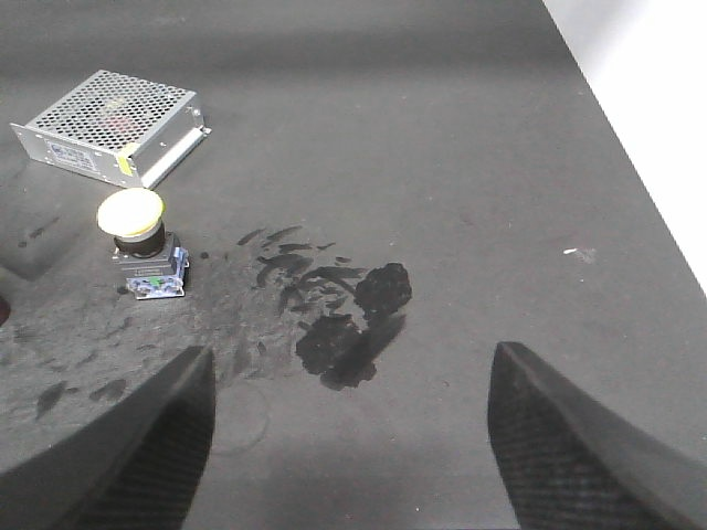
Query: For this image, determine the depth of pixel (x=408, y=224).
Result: 43.0 cm
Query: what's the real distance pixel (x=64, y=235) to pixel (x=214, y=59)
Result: 27.7 cm
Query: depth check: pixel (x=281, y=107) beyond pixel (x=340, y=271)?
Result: Yes
